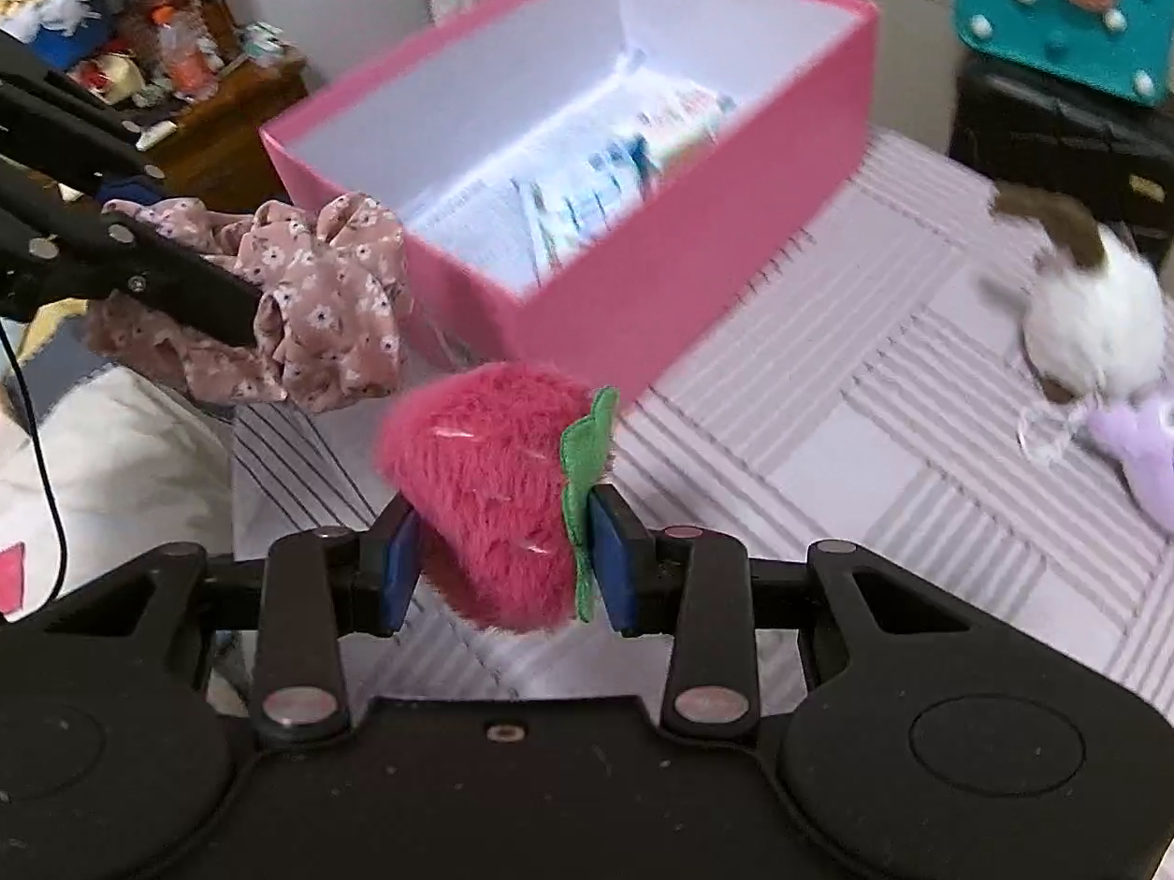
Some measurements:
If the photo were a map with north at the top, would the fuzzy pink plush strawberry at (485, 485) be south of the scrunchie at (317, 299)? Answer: yes
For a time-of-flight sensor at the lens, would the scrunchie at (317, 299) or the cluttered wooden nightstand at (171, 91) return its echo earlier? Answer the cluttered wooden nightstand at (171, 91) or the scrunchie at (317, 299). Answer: the scrunchie
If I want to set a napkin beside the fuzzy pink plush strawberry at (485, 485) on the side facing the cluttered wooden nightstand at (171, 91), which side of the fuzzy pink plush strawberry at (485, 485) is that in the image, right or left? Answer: left
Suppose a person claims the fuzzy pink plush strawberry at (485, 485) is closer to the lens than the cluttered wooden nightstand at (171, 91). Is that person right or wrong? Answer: right
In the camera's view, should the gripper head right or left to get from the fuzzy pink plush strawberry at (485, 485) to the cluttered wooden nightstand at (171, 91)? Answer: left
